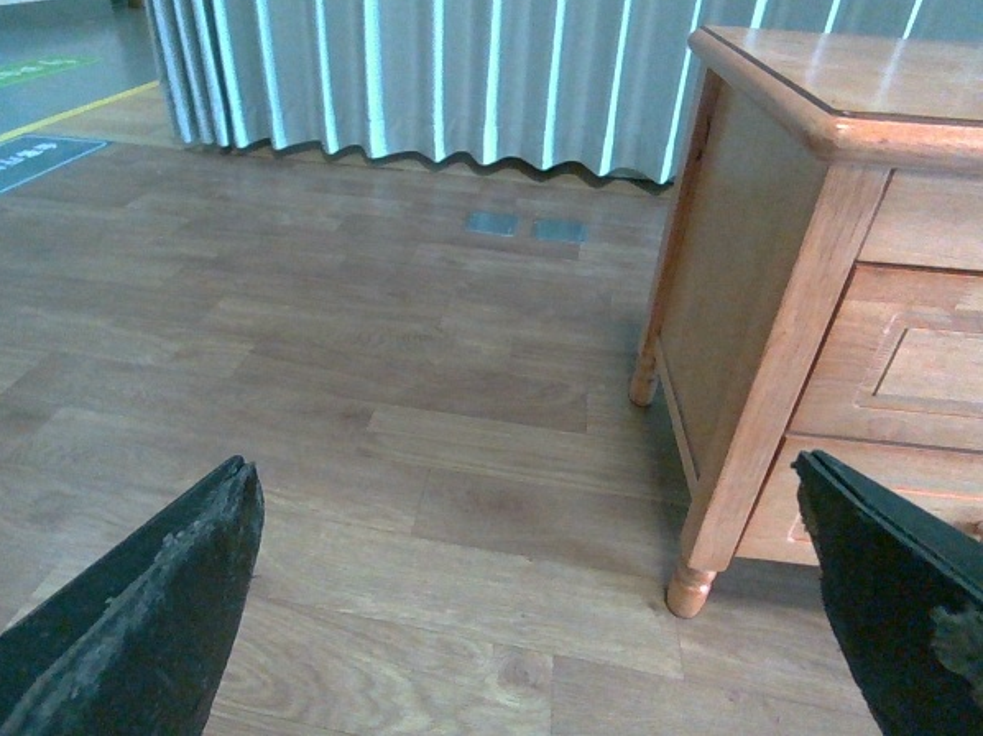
1. How far should the end effector advance along its axis to be level with the wooden nightstand at x=816, y=321 in centimeters? A rough figure will do. Just the number.
33
2. how far till the fingertips are even with the drawer at x=929, y=214
Answer in centimeters. A rough figure will do. Just the number.
32
3. Tell me if the drawer at x=929, y=214 is further right than the fingers.
Yep.
4. Is the target, the wooden nightstand at x=816, y=321, left or right of where the fingers are?
right
